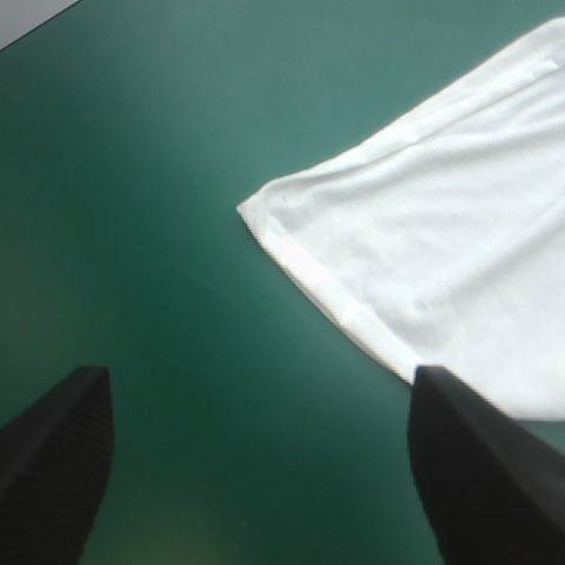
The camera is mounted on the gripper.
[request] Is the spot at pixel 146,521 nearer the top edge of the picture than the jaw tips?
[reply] No
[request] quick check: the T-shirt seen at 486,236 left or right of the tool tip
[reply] Right
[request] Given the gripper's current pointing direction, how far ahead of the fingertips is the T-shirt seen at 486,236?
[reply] 26.3 cm
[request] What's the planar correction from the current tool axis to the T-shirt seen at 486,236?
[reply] Right by 15.1 cm, down by 5.4 cm
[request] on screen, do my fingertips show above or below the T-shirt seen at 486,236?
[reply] Below
